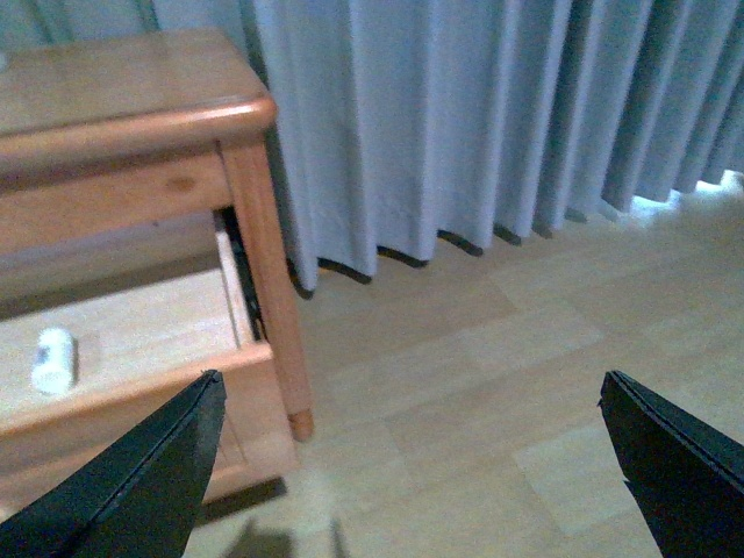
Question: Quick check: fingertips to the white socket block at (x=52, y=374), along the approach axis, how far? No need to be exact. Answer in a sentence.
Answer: The white socket block at (x=52, y=374) lies ahead of the gripper tips, along the gripper axis, by 23 cm.

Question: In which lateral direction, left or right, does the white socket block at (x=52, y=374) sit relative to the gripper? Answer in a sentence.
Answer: Relative to the gripper, the white socket block at (x=52, y=374) is on the left.

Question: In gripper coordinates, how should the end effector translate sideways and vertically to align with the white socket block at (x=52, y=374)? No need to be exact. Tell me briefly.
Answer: Move 28 cm to the left and 20 cm down.

